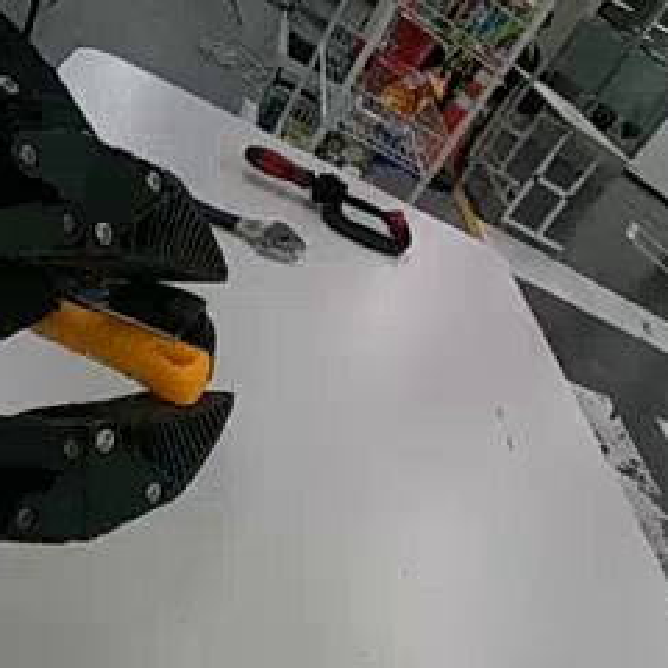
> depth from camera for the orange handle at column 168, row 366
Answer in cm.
17.1
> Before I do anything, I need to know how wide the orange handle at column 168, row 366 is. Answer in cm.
1.3
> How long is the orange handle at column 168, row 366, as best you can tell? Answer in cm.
4.6
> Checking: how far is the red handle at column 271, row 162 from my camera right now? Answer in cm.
63.3
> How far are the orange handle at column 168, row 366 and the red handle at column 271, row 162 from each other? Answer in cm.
50.5
